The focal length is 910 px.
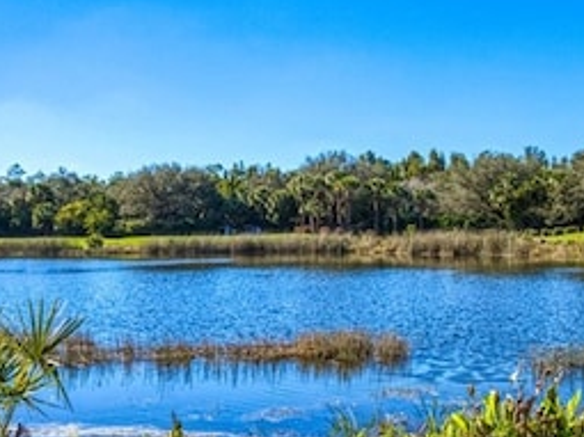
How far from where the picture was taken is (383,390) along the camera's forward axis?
1711 centimetres

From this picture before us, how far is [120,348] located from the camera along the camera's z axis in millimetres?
21881

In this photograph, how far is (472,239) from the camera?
7039 centimetres

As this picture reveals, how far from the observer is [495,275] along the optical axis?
48.0 meters

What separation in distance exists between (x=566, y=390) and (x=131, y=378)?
8.67 meters

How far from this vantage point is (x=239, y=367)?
19.8m

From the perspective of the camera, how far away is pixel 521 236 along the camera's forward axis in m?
74.2

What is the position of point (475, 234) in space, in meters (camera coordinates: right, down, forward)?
(14.32, 1.36, 72.57)

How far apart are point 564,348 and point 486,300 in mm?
12776

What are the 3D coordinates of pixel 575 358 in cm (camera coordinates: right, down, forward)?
(622, 310, 2023)

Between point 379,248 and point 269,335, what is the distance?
163 ft

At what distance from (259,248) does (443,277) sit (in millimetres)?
32752

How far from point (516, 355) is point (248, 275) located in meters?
29.4

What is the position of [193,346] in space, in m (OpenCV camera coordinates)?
(-2.44, 3.18, 22.23)

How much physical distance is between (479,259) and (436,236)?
6260 mm

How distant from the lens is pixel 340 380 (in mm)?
18300

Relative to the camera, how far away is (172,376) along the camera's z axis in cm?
1889

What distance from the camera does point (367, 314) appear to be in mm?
29725
